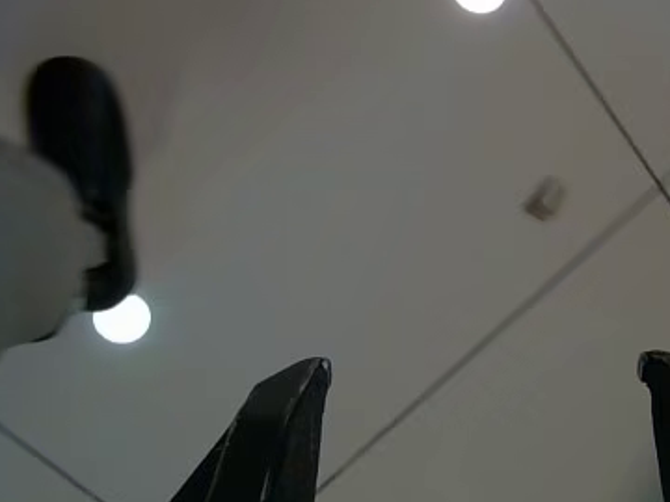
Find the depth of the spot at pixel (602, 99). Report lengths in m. 0.704 m
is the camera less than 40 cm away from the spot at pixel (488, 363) no
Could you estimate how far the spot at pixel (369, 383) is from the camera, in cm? 73.4 cm
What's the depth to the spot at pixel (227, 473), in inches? 3.3 in
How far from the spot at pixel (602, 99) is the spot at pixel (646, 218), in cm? 13.7 cm
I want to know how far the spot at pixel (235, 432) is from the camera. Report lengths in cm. 9.0 cm
